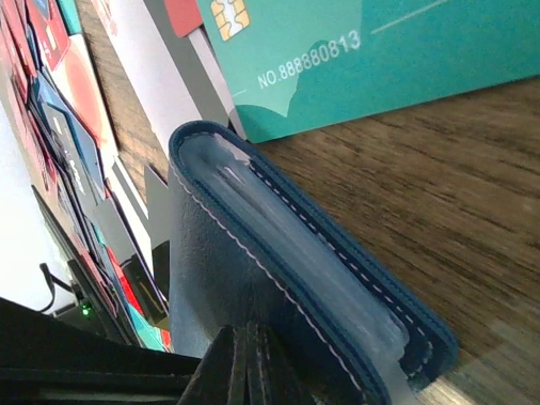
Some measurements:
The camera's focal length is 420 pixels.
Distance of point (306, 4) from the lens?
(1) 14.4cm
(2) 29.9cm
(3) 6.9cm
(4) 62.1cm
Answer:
(3)
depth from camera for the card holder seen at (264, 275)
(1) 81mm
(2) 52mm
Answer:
(1)
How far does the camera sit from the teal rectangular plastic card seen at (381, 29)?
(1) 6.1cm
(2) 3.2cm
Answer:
(1)
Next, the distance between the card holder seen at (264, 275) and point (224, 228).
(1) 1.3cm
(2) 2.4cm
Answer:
(1)
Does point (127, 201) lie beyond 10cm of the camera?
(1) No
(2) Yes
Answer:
(2)
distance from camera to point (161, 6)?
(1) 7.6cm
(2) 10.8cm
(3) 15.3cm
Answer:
(2)
